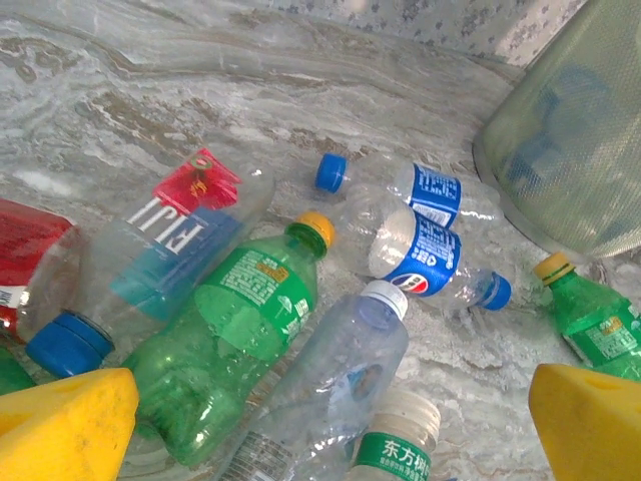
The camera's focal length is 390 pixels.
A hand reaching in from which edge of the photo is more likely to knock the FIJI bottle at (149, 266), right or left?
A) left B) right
A)
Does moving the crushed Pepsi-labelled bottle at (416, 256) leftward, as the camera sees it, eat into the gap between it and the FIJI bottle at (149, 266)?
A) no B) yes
B)
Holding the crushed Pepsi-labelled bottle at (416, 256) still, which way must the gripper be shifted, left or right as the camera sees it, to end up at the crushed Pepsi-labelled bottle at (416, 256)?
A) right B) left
A)
